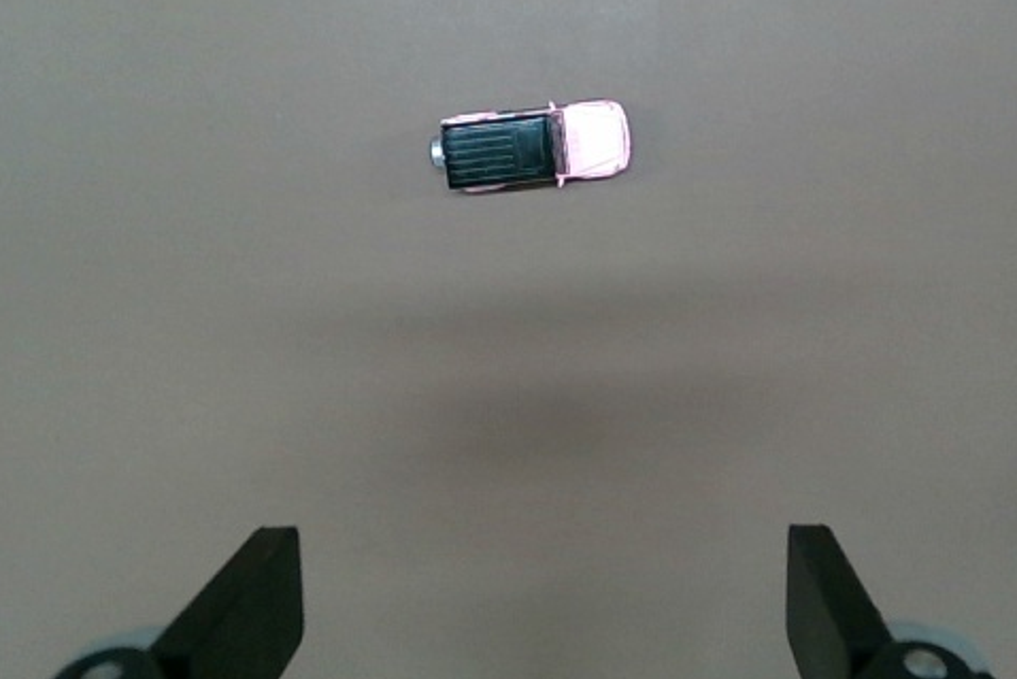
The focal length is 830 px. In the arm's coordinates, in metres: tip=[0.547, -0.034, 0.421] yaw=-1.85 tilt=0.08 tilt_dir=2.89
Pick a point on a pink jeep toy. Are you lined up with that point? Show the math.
Pink jeep toy: at (532, 147)
Where the gripper would land: (582, 215)
Error right in the picture ≈ -0.030 m
Error up in the picture ≈ 0.051 m
Picture right, in the arm's axes = (cos(yaw), sin(yaw)) = (cos(-1.85), sin(-1.85)) = (-0.276, -0.961)
Picture up, in the arm's axes = (-sin(yaw), cos(yaw)) = (0.961, -0.276)
Move = error right × picture right + error up × picture up = -0.030 × (-0.276, -0.961) + 0.051 × (0.961, -0.276) = (0.057, 0.015) m
Target = tip + move = (0.547, -0.034) + (0.057, 0.015) = (0.604, -0.019) m
Length of the move = √(0.057² + 0.015²) = 0.059 m
Lined up (within 0.02 m)? 0.059 ≥ 0.02, so no
